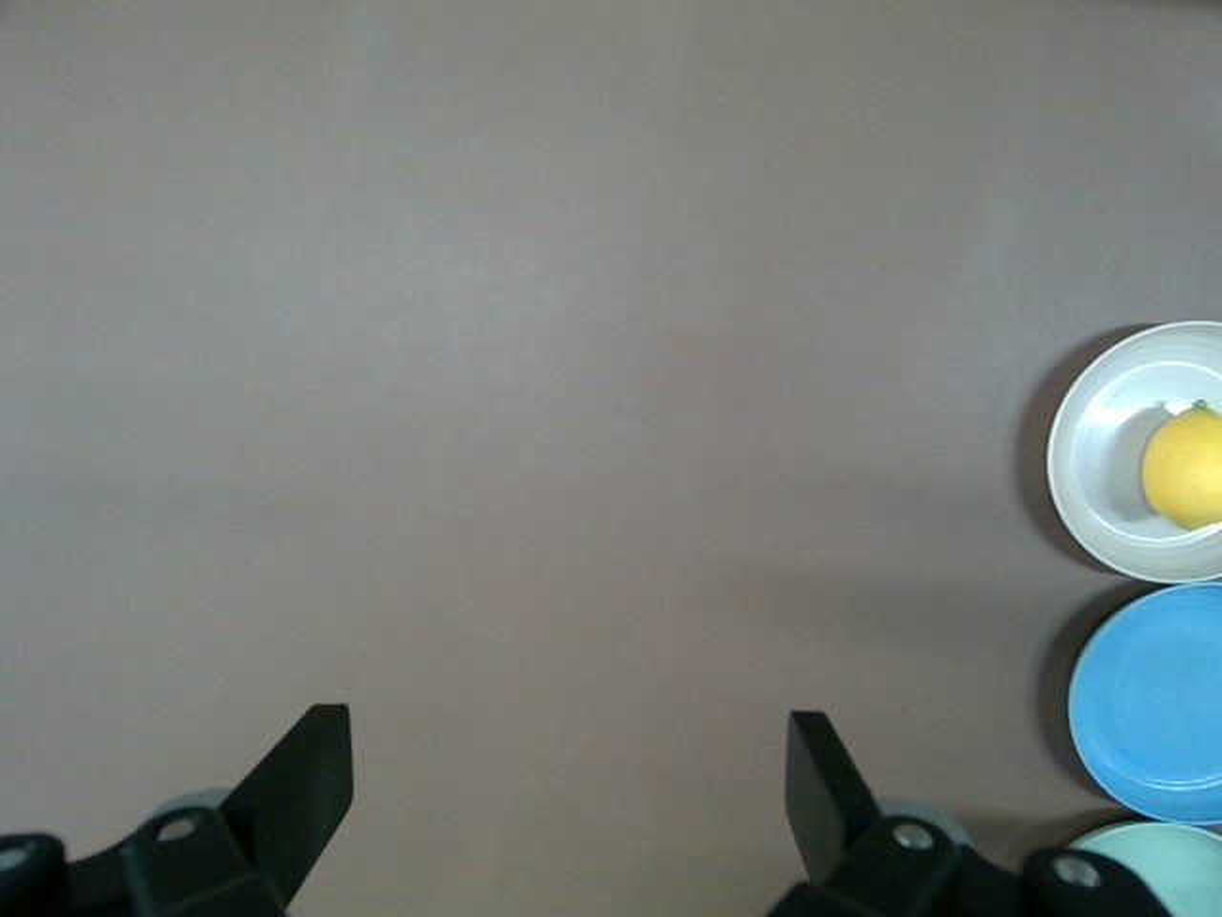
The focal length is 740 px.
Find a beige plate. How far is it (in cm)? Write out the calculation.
Location: (1098, 459)
Endpoints: (1134, 335), (1134, 577)
Span in the image = 577 − 335 = 242 px
True span ≈ 18.7 cm
Depth = focal length × true span / span in the image = 740 × 18.7 / 242 = 57.2 cm
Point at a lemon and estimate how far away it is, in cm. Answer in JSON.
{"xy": [1188, 467], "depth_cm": 52.3}
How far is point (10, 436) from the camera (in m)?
0.647
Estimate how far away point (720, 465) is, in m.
0.605
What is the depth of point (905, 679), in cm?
61.3
